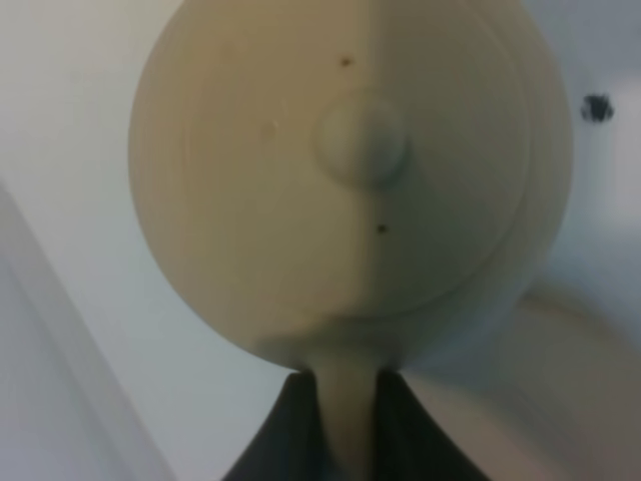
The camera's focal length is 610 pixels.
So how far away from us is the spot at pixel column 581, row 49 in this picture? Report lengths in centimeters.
16.2 cm
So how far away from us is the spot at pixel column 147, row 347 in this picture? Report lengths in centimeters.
33.7 cm
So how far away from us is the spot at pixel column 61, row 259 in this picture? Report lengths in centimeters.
35.6 cm
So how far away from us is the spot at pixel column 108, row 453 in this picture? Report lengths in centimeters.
37.9 cm
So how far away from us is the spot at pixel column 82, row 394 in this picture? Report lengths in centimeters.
37.8 cm
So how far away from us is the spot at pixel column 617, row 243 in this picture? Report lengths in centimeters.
17.6 cm
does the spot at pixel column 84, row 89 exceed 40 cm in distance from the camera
no
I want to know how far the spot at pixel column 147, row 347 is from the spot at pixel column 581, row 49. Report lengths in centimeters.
26.3 cm
